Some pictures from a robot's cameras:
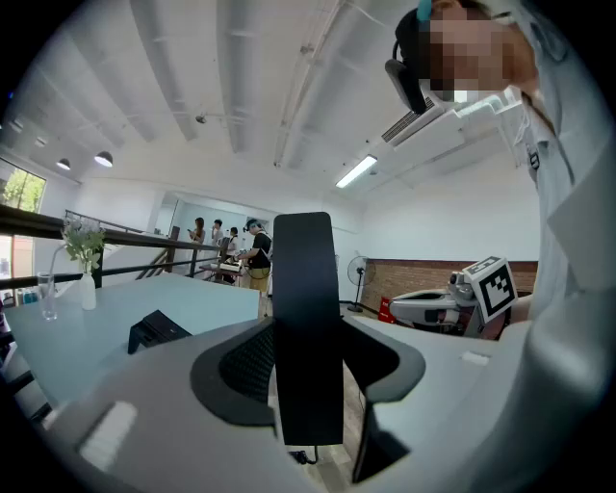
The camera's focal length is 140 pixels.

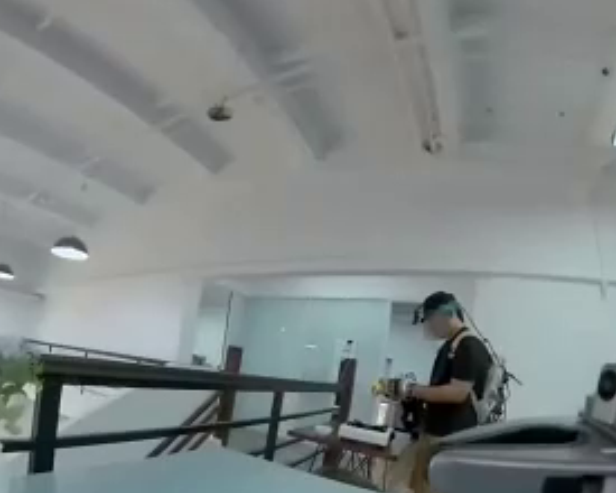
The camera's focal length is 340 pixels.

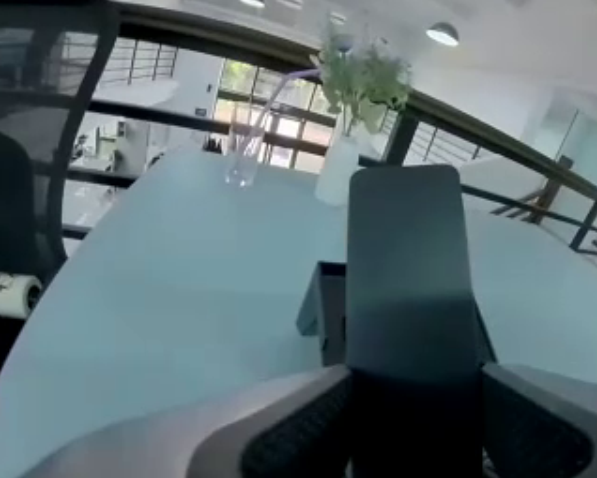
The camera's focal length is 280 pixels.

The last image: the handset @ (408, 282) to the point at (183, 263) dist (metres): 0.27
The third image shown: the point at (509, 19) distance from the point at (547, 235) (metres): 4.86
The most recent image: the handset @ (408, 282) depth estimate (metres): 0.09
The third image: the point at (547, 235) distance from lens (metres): 0.75
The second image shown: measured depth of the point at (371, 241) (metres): 3.63
